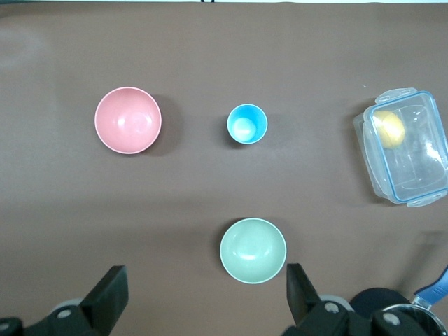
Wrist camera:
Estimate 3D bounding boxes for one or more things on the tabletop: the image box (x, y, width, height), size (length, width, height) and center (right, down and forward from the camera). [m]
1. pink bowl: [94, 87, 68, 67], [0.134, 0.129, 0.041], [-0.199, -0.098, 0.575] m
2. blue cup: [227, 104, 41, 40], [0.077, 0.076, 0.047], [0.048, -0.093, 0.572] m

